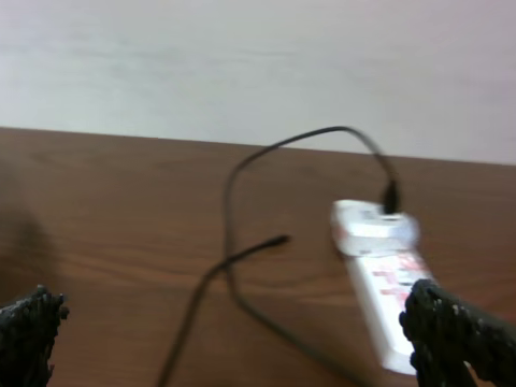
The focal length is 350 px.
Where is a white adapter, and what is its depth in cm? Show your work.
Pixel: (375, 237)
Endpoints: (358, 294), (426, 268)
Apparent size = √((426 − 358)² + (294 − 268)²) = 73 px
True size ≈ 6.8 cm
Distance from the camera = focal length × true size / apparent size = 350 × 6.8 / 73 = 32.6 cm
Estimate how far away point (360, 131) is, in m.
0.59
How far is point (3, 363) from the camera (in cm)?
7.3
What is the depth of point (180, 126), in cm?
61.4
